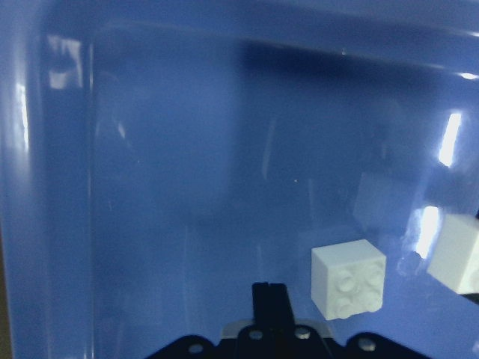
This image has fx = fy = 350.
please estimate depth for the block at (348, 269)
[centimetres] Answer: Roughly 17.3 centimetres from the viewpoint.
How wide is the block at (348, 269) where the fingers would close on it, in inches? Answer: I'd put it at 1.5 inches.
